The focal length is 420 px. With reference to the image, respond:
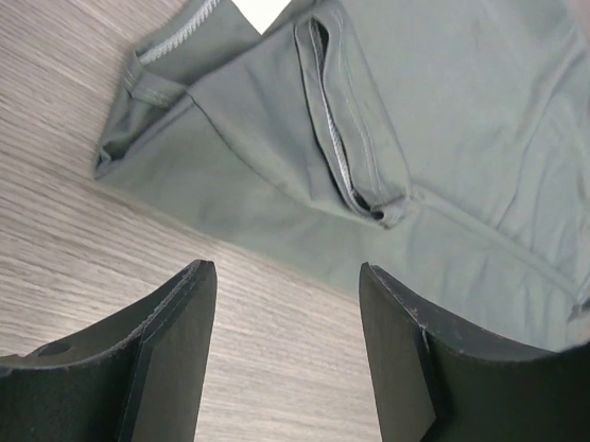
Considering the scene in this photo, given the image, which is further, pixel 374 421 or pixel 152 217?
pixel 374 421

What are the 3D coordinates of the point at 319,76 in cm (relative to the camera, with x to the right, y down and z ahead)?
(1.5, -8.8, 25.4)

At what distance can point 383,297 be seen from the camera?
0.367 ft

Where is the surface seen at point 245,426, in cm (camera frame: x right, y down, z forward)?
(-3.0, 12.7, 25.5)

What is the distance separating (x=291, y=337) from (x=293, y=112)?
140 mm

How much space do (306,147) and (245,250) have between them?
72mm

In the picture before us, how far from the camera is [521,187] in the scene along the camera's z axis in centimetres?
40.8

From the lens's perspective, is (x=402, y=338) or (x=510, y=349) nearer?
(x=510, y=349)

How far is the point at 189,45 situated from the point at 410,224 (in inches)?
7.83

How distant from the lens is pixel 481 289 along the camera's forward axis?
0.39 m

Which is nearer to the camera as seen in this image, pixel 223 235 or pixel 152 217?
pixel 152 217

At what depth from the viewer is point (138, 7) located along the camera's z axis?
0.635 ft

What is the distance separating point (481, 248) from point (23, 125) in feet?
1.17

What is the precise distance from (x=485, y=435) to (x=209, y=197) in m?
0.18

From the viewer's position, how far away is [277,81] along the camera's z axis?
0.24 meters

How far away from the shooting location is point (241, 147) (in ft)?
0.67

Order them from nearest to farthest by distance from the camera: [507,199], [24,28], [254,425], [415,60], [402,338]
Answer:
1. [402,338]
2. [24,28]
3. [254,425]
4. [415,60]
5. [507,199]

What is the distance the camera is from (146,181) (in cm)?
19.7

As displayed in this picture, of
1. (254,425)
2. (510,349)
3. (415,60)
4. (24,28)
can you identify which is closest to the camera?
(510,349)

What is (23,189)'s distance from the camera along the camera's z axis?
176 millimetres

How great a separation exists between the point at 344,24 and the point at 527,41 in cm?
23.6

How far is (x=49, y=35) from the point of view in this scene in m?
0.17

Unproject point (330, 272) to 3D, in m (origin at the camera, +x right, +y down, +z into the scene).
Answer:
(0.023, 0.034, 0.274)
